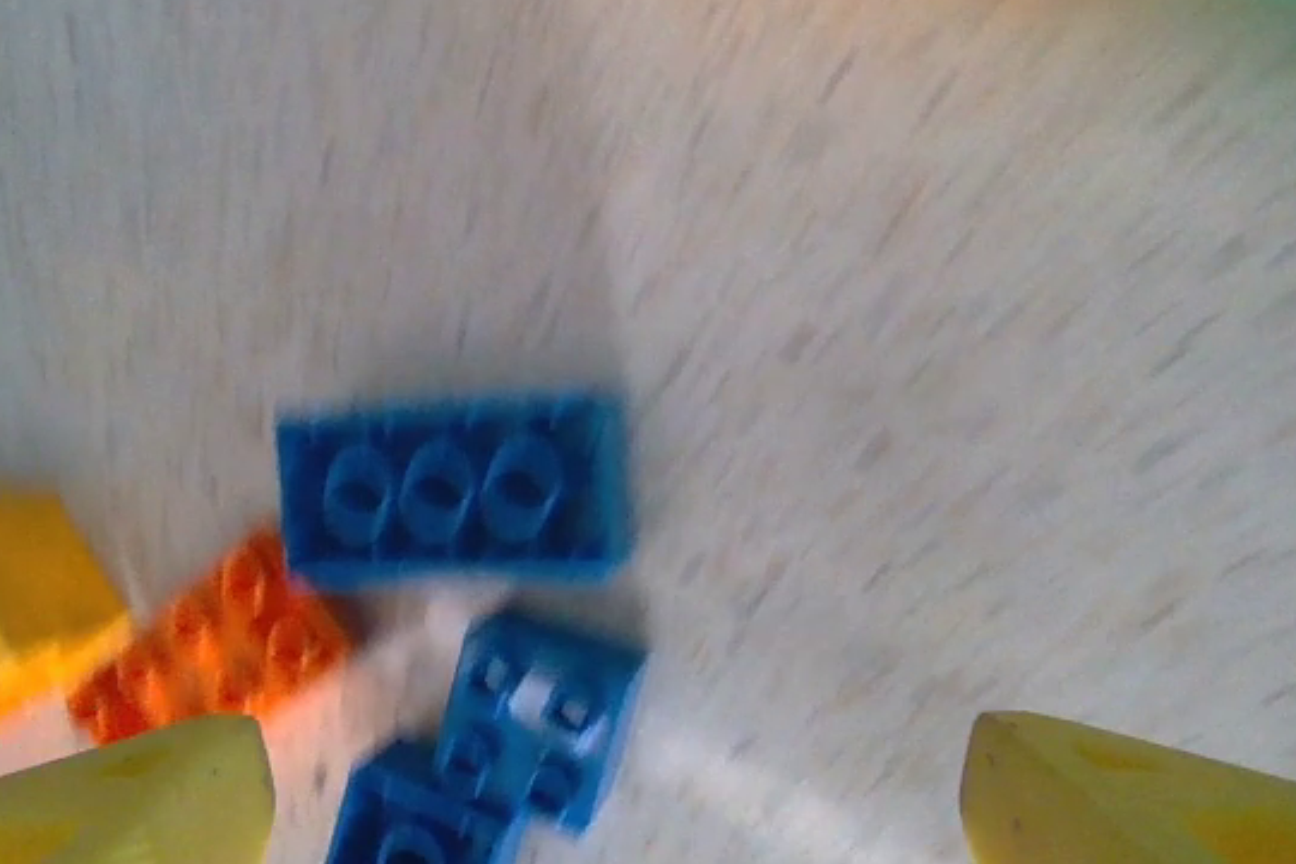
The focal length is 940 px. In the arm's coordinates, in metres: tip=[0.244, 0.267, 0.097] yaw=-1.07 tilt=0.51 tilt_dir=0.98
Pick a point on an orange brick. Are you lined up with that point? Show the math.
Orange brick: pixel (214, 644)
Where the gripper would land: (730, 591)
Offset right in the picture ≈ -0.099 m
Offset up in the picture ≈ -0.011 m
Picture right, in the arm's axes = (cos(yaw), sin(yaw)) = (cos(-1.07), sin(-1.07)) = (0.480, -0.877)
Picture up, in the arm's axes = (-sin(yaw), cos(yaw)) = (0.877, 0.480)
Move = offset right × picture right + offset up × picture up = -0.099 × (0.480, -0.877) + (-0.011) × (0.877, 0.480) = (-0.057, 0.082) m
New position = tip + move = (0.244, 0.267) + (-0.057, 0.082) = (0.187, 0.349) m
Distance to move = √((-0.057)² + 0.082²) = 0.100 m
Lined up (within 0.02 m)? 0.100 ≥ 0.02, so no
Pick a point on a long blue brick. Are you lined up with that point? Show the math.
Long blue brick: pixel (454, 488)
Where the gripper would land: (730, 591)
Offset right in the picture ≈ -0.047 m
Offset up in the picture ≈ 0.021 m
Picture right, in the arm's axes = (cos(yaw), sin(yaw)) = (cos(-1.07), sin(-1.07)) = (0.480, -0.877)
Picture up, in the arm's axes = (-sin(yaw), cos(yaw)) = (0.877, 0.480)
Move = offset right × picture right + offset up × picture up = -0.047 × (0.480, -0.877) + 0.021 × (0.877, 0.480) = (-0.004, 0.051) m
New position = tip + move = (0.244, 0.267) + (-0.004, 0.051) = (0.240, 0.318) m
Distance to move = √((-0.004)² + 0.051²) = 0.051 m
Lined up (within 0.02 m)? 0.051 ≥ 0.02, so no
